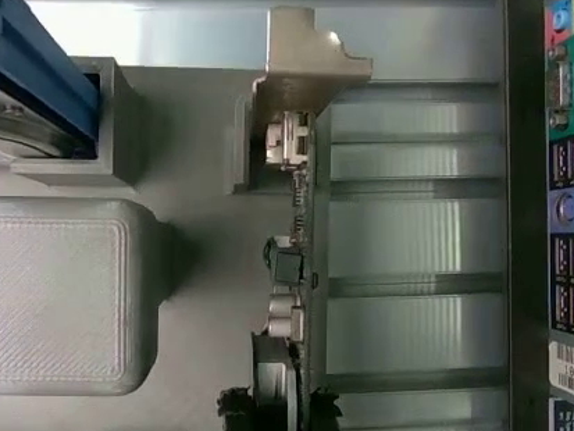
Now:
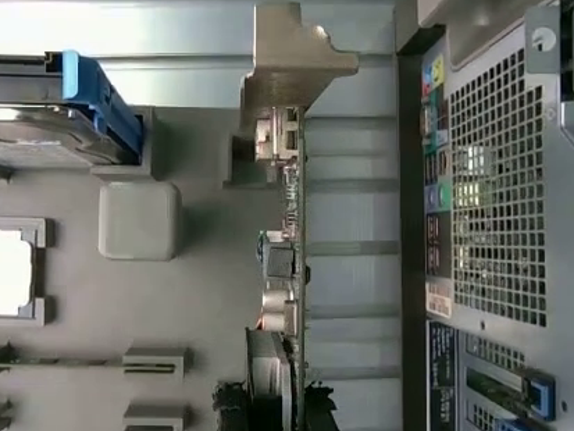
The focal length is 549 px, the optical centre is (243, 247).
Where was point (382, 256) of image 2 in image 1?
[476, 297]
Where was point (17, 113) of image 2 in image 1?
out of view
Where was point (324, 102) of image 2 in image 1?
[386, 60]
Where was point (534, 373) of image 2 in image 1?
out of view
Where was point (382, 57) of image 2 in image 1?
out of view
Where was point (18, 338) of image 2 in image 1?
out of view
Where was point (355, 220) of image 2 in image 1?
[433, 241]
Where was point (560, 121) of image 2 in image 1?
out of view
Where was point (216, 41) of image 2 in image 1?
out of view
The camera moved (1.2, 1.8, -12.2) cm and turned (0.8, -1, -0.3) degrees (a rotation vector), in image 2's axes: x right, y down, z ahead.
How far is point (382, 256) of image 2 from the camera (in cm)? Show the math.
In image 1: (476, 297)
Lens distortion: small
Corrected for the turn = (476, 297) rotated by (-0.8, 1, 0.3) degrees = (487, 306)
Parallax in x = 487 - 382 = 105 px
Pixels from centre = 487 - 243 = 244 px
Depth = (focal length * move right - pixels from centre * move ahead) / parallax = (549 * 1.2 - 244 * (-12.2)) / 105 = (658.8 - (-2976.8)) / 105 = 3635.6 / 105 = 34.6 cm
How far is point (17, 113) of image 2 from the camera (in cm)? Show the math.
In image 1: out of view, so can't triangulate
Depth by eye: about 19.2 cm
